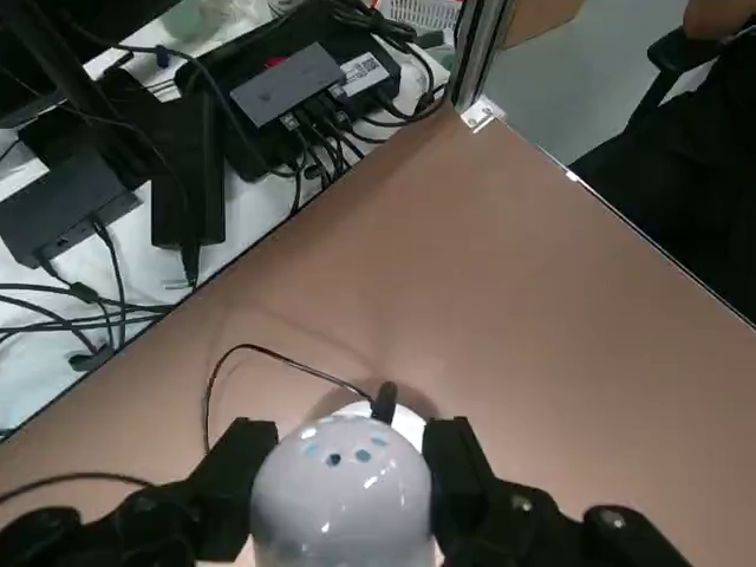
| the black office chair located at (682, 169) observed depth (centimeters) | 80.2 |
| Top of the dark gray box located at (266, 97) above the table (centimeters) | 7.0 |
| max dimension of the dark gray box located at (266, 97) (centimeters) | 13.4 |
